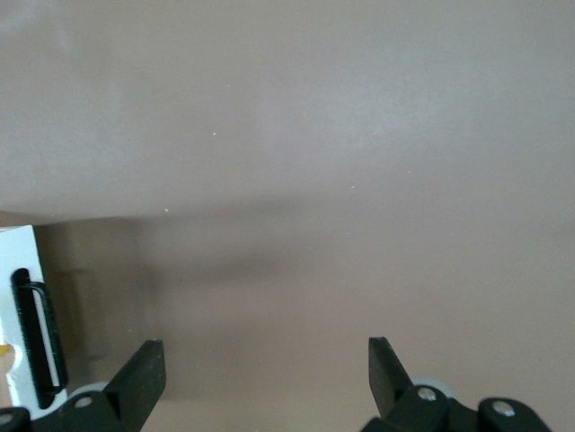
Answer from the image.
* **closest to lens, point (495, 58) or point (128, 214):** point (495, 58)
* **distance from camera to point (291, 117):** 54.5 cm
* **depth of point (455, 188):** 54.4 cm
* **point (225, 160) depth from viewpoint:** 56.5 cm
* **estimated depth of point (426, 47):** 51.2 cm
